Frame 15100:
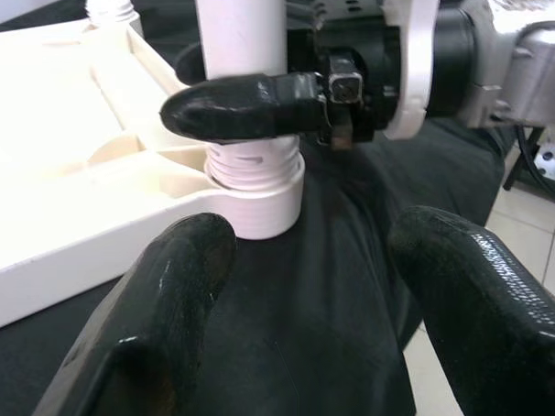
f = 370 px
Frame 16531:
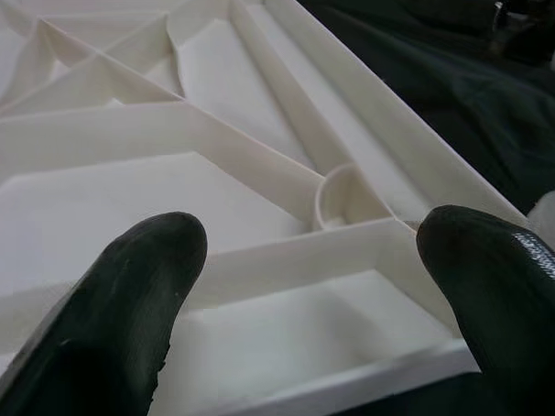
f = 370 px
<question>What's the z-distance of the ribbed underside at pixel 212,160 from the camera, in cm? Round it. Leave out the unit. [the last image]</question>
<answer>18</answer>
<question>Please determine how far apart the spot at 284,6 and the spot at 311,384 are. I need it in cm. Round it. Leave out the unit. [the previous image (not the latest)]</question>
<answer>16</answer>
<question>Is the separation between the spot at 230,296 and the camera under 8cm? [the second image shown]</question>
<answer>Nope.</answer>
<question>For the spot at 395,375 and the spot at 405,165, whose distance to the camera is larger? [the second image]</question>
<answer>spot at 405,165</answer>
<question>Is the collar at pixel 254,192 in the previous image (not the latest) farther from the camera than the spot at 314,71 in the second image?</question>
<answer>Nope.</answer>
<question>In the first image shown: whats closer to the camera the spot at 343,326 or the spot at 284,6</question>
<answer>spot at 284,6</answer>
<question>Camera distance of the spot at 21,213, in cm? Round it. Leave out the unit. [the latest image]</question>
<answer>15</answer>
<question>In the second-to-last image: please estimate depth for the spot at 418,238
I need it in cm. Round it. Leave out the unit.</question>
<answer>9</answer>
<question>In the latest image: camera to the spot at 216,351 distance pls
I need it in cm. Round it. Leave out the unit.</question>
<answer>12</answer>
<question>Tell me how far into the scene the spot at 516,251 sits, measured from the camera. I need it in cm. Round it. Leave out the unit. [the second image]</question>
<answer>7</answer>
